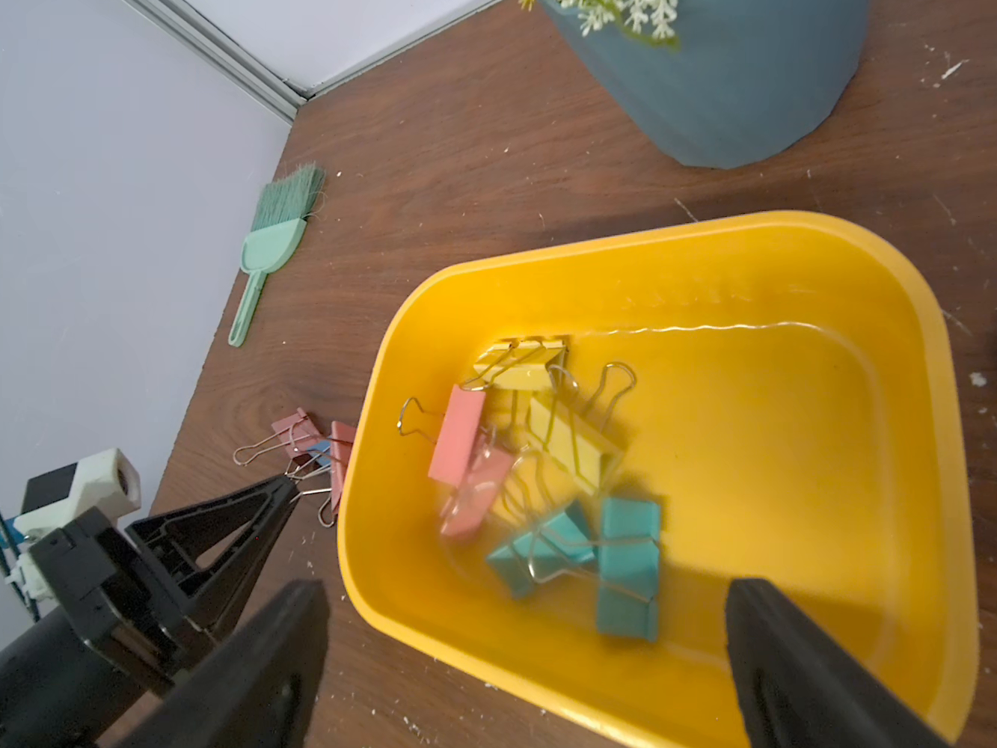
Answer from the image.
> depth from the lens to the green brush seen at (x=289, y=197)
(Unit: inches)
It's roughly 23.2 in from the lens.
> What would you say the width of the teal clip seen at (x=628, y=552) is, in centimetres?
2.5 cm or so.
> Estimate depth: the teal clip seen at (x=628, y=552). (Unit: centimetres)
I'd estimate 21.9 cm.
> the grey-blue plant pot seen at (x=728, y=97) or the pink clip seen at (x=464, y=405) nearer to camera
The grey-blue plant pot, I think.
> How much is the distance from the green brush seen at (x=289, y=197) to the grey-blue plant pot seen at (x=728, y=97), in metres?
Close to 0.516 m.
